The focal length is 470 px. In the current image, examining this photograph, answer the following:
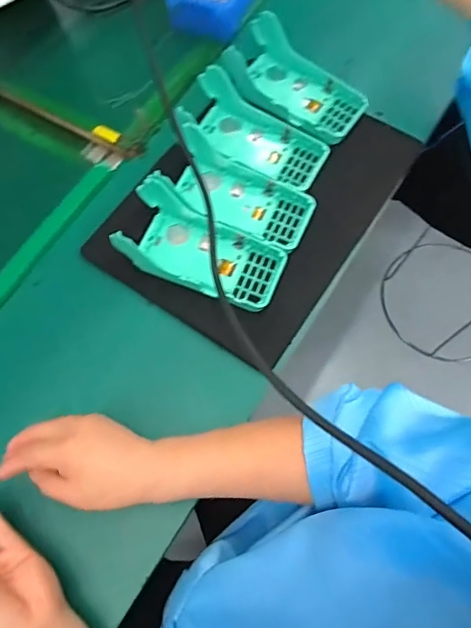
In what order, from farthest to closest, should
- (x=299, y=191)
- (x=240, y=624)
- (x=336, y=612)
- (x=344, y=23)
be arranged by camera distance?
1. (x=344, y=23)
2. (x=299, y=191)
3. (x=240, y=624)
4. (x=336, y=612)

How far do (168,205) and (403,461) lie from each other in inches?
14.26

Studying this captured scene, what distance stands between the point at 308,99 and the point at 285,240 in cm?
20.6

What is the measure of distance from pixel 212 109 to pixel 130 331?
0.973ft

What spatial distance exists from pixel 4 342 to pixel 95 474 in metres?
0.200

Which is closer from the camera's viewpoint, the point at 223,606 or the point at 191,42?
the point at 223,606

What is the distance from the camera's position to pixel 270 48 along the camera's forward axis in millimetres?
607

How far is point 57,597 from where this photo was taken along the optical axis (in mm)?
374

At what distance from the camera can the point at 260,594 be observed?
32.0 centimetres

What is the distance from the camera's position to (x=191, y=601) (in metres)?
0.348

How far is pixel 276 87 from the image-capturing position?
61.0 cm

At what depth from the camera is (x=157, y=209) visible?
0.525m

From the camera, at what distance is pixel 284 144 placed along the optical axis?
0.573 metres

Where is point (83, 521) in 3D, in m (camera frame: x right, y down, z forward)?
(-0.141, 0.192, 0.421)

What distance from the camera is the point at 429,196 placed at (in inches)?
36.57

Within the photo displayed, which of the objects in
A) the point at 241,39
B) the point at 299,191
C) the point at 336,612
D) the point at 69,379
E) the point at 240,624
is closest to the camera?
the point at 336,612

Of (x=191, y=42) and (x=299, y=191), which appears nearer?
(x=299, y=191)

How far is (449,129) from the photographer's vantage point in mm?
619

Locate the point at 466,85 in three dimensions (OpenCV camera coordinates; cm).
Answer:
(24.5, -24.2, 52.0)

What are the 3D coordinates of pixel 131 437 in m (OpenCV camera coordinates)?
(-0.089, 0.105, 0.391)

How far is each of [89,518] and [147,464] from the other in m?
0.100

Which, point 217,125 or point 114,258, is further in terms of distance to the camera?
point 217,125

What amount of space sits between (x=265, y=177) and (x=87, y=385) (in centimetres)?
30.5
